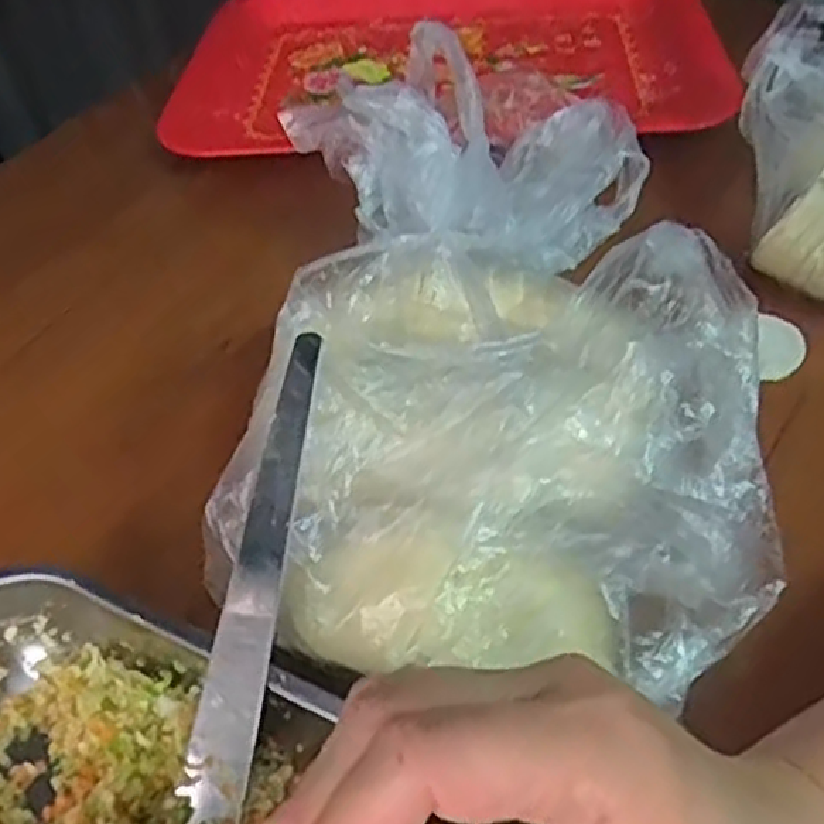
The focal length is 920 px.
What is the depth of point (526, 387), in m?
0.30
